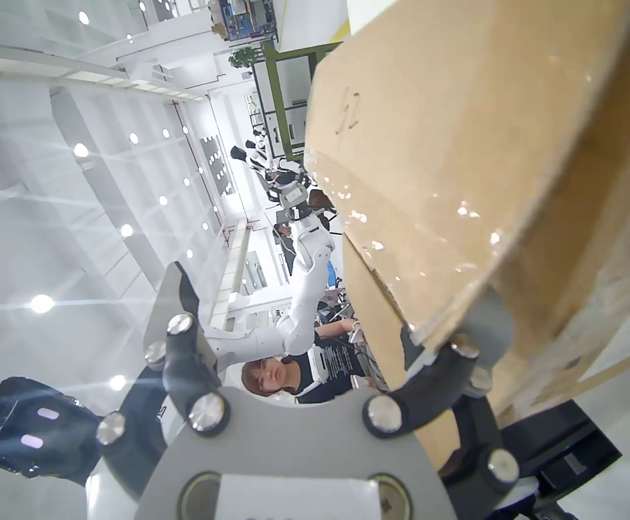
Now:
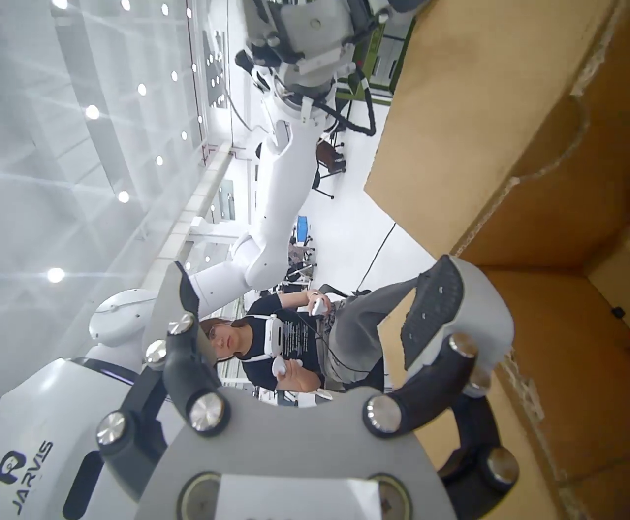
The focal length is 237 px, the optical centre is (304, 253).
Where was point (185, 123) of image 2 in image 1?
[204, 216]
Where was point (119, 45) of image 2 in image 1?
[138, 172]
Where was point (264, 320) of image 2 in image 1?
[306, 352]
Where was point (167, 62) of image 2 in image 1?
[178, 173]
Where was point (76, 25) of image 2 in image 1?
[98, 166]
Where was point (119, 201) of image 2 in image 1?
hidden
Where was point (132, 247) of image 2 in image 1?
hidden
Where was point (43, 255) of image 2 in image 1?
[107, 362]
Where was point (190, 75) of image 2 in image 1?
[199, 176]
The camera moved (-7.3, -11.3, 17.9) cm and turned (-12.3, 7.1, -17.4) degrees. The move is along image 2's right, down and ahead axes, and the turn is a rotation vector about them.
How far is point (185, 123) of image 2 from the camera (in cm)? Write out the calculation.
Match in image 1: (204, 216)
Lens distortion: small
Corrected for the turn = (204, 216) rotated by (12.3, -7.1, 17.4) degrees = (185, 120)
Disparity in y = 120 - 123 = -3 px, too small to triangulate
Estimated depth: about 553.8 cm
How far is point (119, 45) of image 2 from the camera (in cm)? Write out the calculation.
Match in image 1: (138, 172)
Lens distortion: too large to triangulate
Estimated depth: about 368.3 cm
